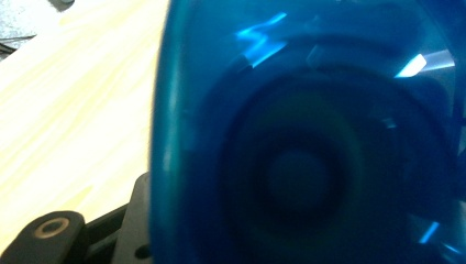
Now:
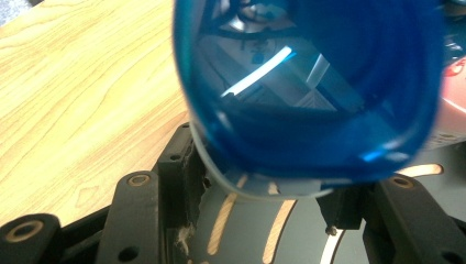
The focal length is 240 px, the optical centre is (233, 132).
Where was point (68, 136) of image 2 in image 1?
[128, 91]
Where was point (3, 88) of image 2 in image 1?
[75, 59]
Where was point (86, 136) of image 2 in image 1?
[141, 91]
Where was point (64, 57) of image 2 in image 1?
[117, 33]
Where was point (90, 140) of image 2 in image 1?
[145, 93]
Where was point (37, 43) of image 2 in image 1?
[95, 24]
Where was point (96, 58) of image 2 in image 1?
[142, 32]
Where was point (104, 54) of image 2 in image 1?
[148, 28]
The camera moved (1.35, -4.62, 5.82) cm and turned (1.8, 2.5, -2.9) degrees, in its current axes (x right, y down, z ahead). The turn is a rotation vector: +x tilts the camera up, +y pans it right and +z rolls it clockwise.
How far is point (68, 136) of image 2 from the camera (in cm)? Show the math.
Same point in image 1: (128, 91)
Lens distortion: small
Without the rotation = (128, 91) rotated by (-1.8, -2.5, 2.9) degrees = (118, 92)
Shift in x = 118 - 68 = 50 px
Pixels from centre = 118 - 233 = -115 px
Depth = (focal length × move right - pixels from centre × move ahead) / shift = (240 × 1.35 - (-115) × 5.82) / 50 = (324 - (-669.3)) / 50 = 993.3 / 50 = 19.9 cm
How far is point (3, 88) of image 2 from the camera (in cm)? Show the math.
Same point in image 1: (75, 59)
Lens distortion: small
Without the rotation = (75, 59) rotated by (-1.8, -2.5, 2.9) degrees = (65, 57)
Shift in x = 65 - 3 = 62 px
Pixels from centre = 65 - 233 = -168 px
Depth = (focal length × move right - pixels from centre × move ahead) / shift = (240 × 1.35 - (-168) × 5.82) / 62 = (324 - (-977.76)) / 62 = 1301.76 / 62 = 21.0 cm
